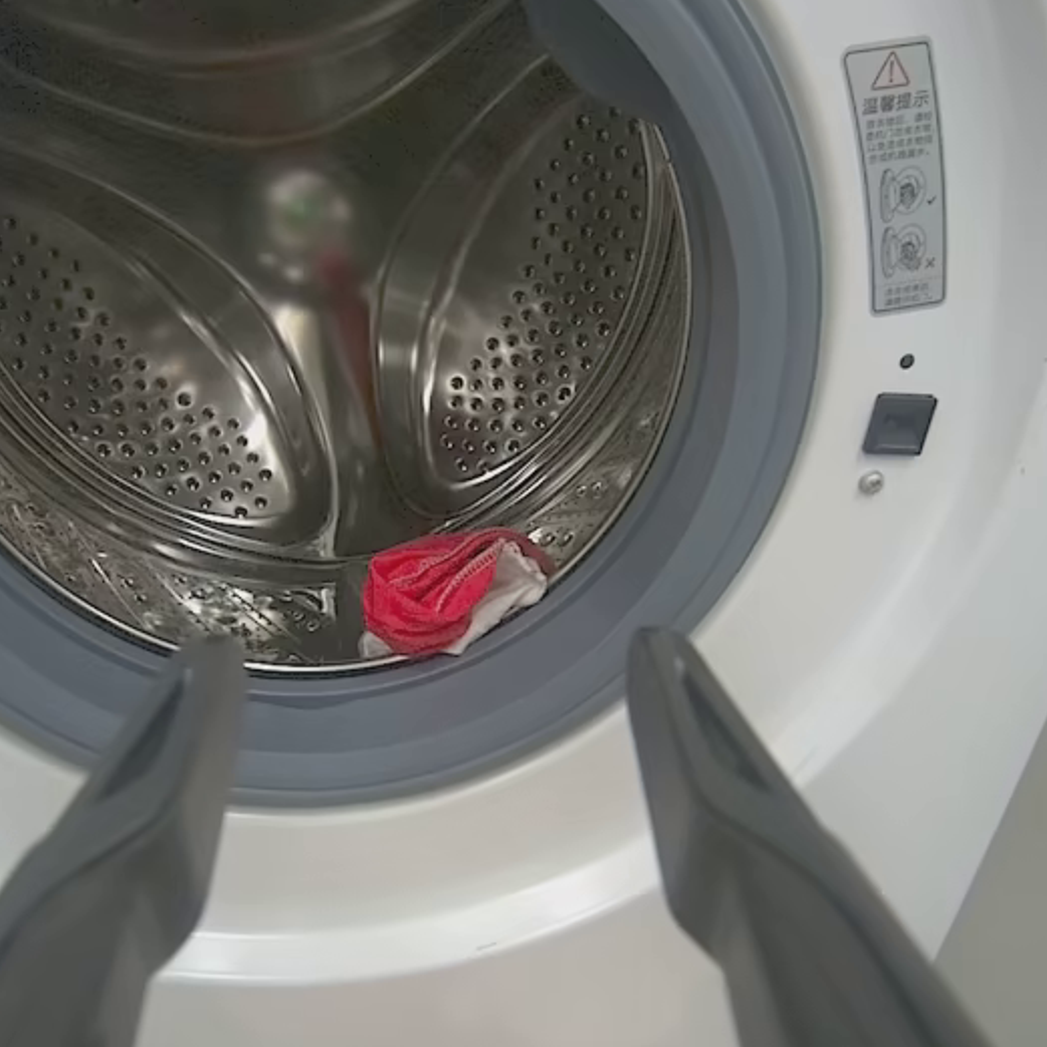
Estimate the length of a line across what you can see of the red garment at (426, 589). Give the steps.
Real size: about 6.9 cm
Edges: (370, 630), (507, 531)
Apparent size = sqrt((507 - 370)^2 + (630 - 531)^2) = 169 px
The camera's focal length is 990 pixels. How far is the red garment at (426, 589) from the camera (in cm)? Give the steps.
Depth = focal length * real size / apparent size = 990 * 6.9 / 169 = 40.4 cm
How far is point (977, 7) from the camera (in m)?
0.261
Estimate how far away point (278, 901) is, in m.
0.384
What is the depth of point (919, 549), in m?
0.344
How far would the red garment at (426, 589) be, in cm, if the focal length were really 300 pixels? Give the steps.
Depth = focal length * real size / apparent size = 300 * 6.9 / 169 = 12.2 cm
